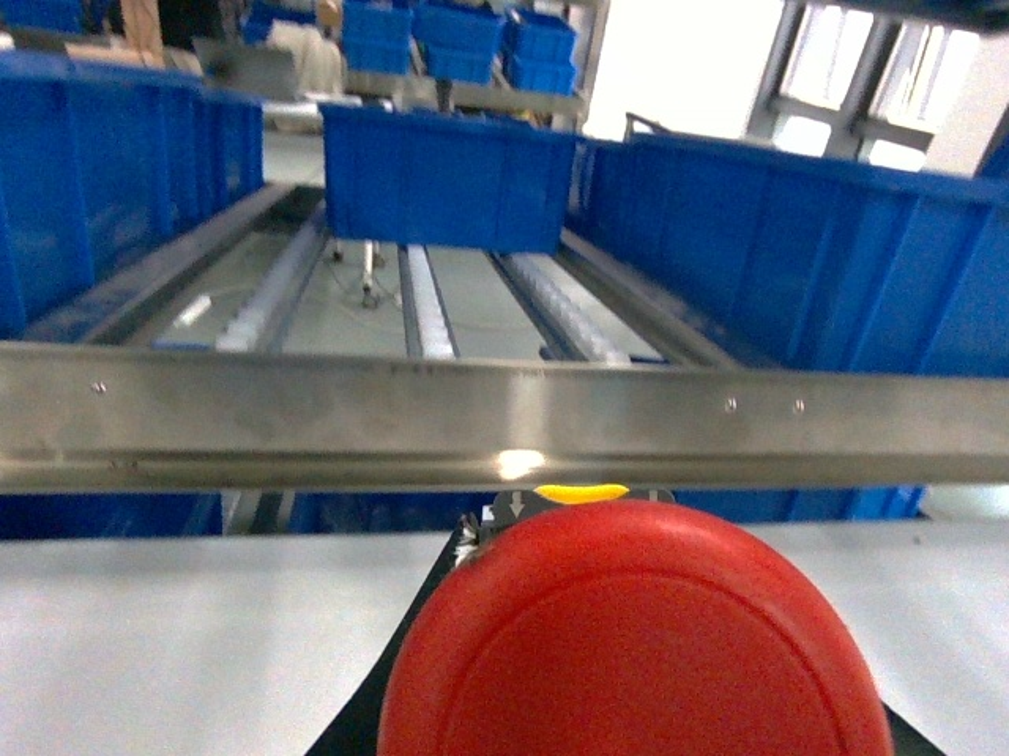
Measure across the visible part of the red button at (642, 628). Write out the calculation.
True size ≈ 5.0 cm
Endpoints: (410, 628), (845, 628)
Size in pixels = 845 - 410 = 435 px
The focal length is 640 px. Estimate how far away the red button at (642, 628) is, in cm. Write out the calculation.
Distance from the camera = focal length * true size / size in pixels = 640 * 5.0 / 435 = 7.4 cm
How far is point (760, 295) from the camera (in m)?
0.56
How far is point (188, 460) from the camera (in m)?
0.40
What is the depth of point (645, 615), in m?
0.07
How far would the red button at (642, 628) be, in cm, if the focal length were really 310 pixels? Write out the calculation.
Distance from the camera = focal length * true size / size in pixels = 310 * 5.0 / 435 = 3.6 cm
